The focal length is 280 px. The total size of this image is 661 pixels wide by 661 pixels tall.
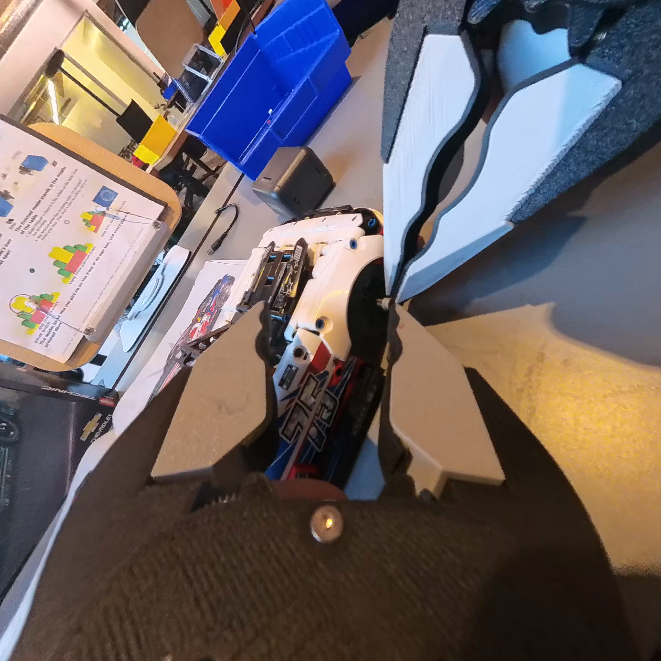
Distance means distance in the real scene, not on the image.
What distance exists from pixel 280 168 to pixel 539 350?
27.1 cm

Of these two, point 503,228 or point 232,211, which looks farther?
point 232,211

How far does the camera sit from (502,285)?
0.143m

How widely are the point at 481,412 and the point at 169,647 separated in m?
0.076

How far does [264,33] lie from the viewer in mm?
468

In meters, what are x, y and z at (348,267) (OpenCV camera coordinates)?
(0.010, -0.033, 0.148)

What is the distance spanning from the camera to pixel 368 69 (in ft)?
1.193

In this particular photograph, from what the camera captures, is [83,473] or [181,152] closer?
[83,473]

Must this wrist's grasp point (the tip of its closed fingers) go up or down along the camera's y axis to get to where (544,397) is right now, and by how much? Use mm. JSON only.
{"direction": "down", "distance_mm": 43}

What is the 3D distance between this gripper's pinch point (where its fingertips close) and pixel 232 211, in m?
0.411

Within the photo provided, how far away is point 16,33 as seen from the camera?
4.336 meters

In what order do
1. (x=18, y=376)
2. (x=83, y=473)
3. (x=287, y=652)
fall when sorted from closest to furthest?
(x=287, y=652) → (x=83, y=473) → (x=18, y=376)

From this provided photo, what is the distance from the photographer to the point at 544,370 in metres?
0.118

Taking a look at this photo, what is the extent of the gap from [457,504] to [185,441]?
0.063 metres

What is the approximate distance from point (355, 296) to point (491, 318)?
2.75 inches

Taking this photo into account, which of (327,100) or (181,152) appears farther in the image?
(181,152)

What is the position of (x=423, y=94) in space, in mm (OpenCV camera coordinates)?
(35, -89, 104)

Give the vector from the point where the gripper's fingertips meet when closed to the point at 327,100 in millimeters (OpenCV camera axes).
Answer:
(-4, -297, 224)

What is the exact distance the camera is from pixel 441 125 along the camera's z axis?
4.11 inches

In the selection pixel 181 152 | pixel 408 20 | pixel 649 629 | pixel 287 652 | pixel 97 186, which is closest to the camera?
pixel 287 652

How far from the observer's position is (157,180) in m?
0.465

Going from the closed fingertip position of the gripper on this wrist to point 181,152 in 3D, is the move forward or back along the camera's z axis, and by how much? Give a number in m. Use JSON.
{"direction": "forward", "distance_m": 1.420}

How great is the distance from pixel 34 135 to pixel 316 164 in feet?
1.547

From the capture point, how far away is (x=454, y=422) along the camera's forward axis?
73mm

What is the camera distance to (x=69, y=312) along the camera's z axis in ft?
1.359

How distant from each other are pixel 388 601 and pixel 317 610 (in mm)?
11

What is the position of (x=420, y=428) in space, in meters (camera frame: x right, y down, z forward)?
(0.023, 0.025, 0.071)
